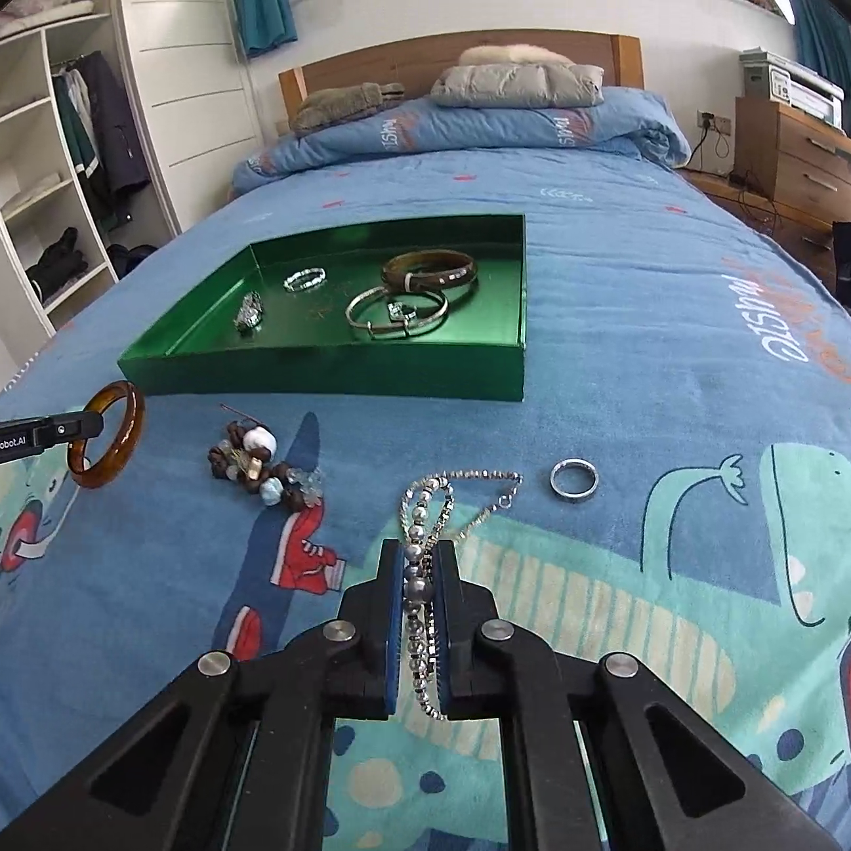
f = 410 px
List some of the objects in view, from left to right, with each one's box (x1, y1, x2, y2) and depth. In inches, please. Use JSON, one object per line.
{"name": "black bag", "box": [107, 243, 158, 279], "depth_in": 46.1}
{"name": "green tray", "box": [119, 215, 526, 401], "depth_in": 12.1}
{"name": "brown beaded bracelet", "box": [207, 420, 320, 513], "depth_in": 7.3}
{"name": "silver bangle", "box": [283, 267, 327, 294], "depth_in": 13.7}
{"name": "silver bangle", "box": [345, 285, 449, 338], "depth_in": 9.8}
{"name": "silver ring", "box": [386, 301, 417, 323], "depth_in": 10.6}

